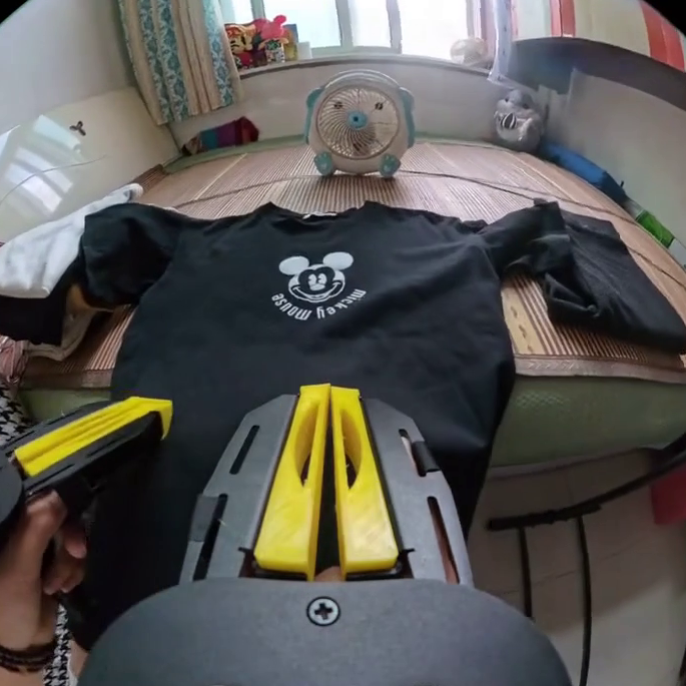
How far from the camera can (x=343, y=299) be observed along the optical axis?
46.4 cm

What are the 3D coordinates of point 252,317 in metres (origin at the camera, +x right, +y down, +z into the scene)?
(-0.150, -0.045, 0.457)

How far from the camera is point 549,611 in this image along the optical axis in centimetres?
46.3

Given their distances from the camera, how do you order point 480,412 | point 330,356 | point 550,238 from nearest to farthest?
point 480,412 → point 330,356 → point 550,238

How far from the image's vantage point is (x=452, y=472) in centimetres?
28.1

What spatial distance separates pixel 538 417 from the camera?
0.356m

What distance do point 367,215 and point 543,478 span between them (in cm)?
102.8

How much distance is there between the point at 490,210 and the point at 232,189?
0.885 metres

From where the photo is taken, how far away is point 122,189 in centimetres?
52.6

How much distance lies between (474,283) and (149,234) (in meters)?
0.664

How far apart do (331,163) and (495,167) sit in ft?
2.548

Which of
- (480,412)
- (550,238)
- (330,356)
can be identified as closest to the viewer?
(480,412)

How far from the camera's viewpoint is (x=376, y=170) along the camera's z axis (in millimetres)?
887

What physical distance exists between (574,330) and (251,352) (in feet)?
1.795

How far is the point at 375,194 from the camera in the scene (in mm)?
781

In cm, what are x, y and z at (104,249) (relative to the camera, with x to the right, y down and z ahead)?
(-47.3, -21.4, 43.7)

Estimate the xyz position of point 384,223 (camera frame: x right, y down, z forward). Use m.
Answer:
(0.095, -0.280, 0.634)

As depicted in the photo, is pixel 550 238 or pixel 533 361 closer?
pixel 533 361

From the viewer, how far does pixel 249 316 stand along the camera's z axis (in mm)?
459

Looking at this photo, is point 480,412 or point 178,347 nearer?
point 480,412

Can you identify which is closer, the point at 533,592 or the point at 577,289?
the point at 577,289

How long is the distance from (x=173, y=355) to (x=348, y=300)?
0.299 m

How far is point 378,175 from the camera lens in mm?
925
